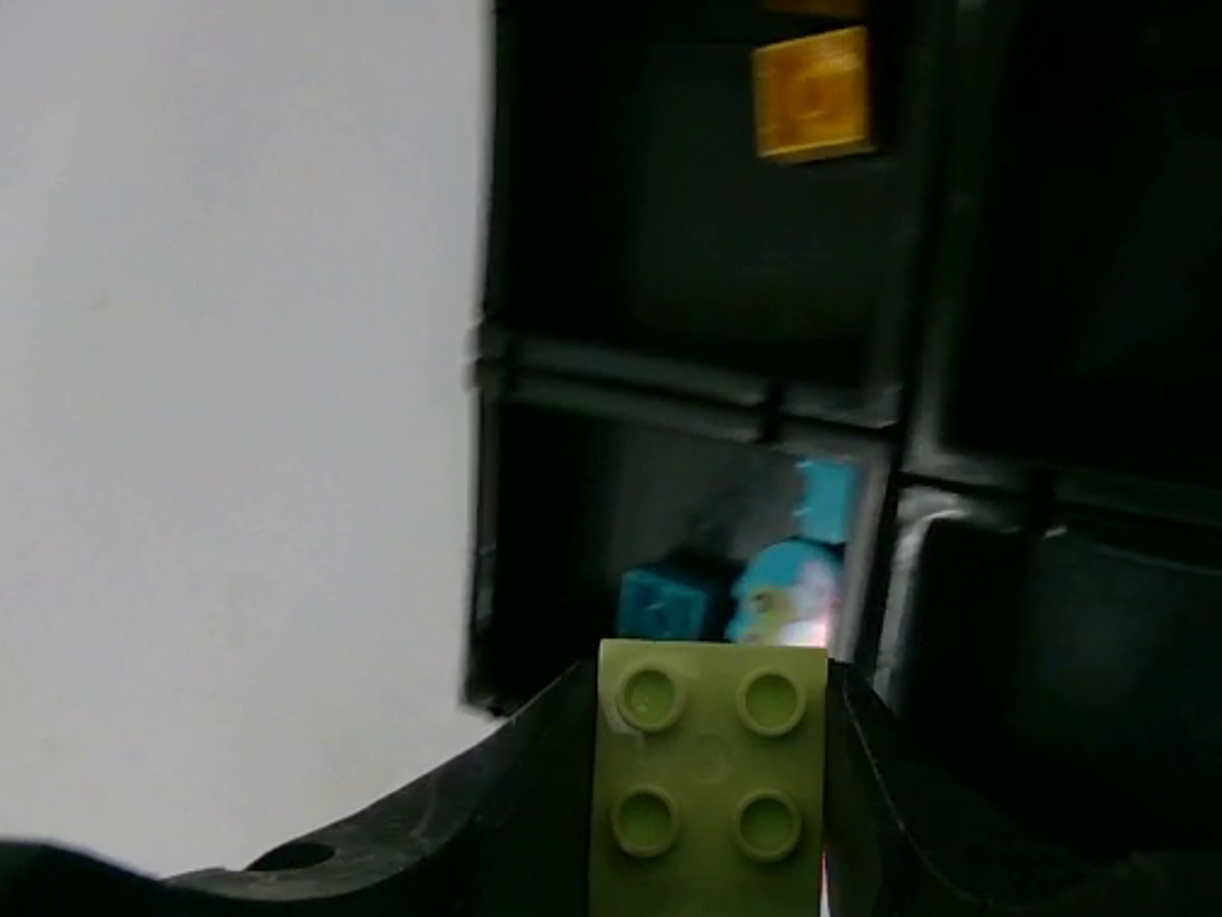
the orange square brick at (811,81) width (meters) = 0.036
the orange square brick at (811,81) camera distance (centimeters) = 28.9
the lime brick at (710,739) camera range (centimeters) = 13.1
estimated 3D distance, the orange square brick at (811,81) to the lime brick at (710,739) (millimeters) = 234
